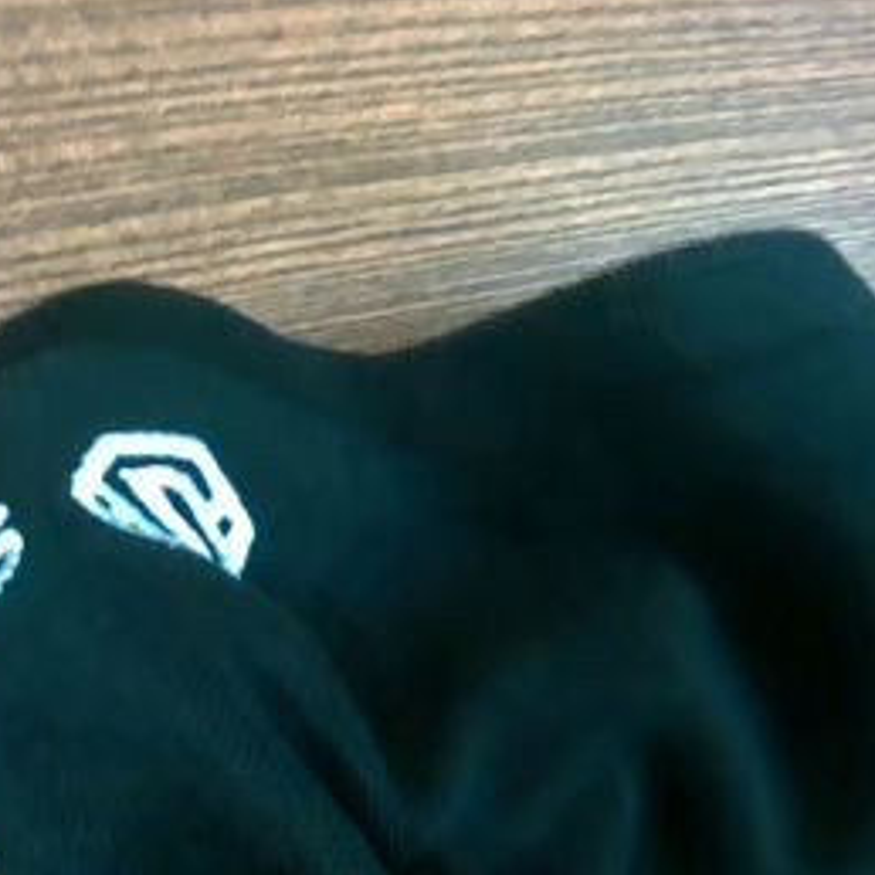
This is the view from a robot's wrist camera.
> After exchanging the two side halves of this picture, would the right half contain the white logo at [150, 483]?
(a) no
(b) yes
(b)
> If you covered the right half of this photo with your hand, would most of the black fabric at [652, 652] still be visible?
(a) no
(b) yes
(a)
